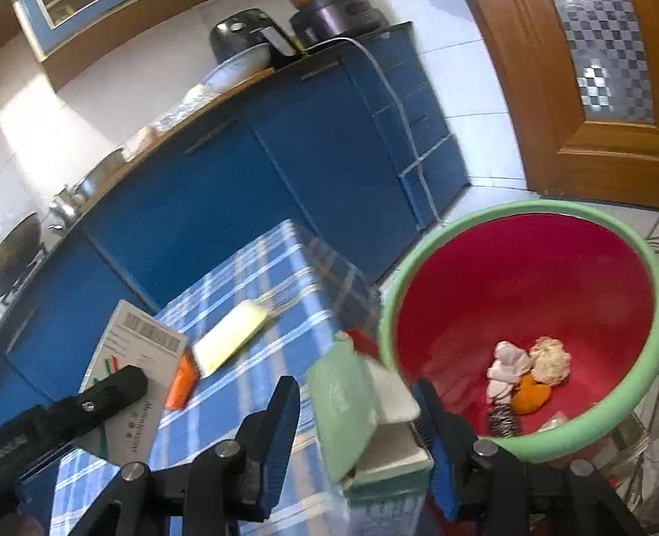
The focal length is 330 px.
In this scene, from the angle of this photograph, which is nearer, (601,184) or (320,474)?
(320,474)

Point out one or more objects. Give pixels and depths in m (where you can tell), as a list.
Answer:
- pale green box (357,407)
- whitish wad (505,369): 0.380 m
- orange scrap (531,400): 0.344 m
- red bin (534,289): 0.334 m
- blue plaid tablecloth (261,279): 0.401 m
- barcoded carton (138,343): 0.161 m

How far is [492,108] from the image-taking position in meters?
1.037

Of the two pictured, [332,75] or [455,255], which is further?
[332,75]

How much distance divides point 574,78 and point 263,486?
3.807 ft

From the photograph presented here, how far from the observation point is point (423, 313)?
0.325 m

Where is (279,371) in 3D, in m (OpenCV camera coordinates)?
(-0.042, 0.084, 0.259)

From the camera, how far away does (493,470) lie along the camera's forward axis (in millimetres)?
61

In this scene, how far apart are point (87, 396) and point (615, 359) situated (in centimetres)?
47.5

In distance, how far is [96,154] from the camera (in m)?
0.934

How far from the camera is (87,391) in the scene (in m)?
0.120

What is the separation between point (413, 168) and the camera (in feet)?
3.738

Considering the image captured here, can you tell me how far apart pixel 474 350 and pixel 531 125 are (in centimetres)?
94.0

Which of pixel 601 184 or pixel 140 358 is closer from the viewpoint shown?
pixel 140 358

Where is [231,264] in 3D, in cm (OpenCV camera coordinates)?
(-15.3, -0.7, 49.8)

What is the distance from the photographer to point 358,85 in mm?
941

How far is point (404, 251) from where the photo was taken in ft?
3.928

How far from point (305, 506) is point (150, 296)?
2.262 ft
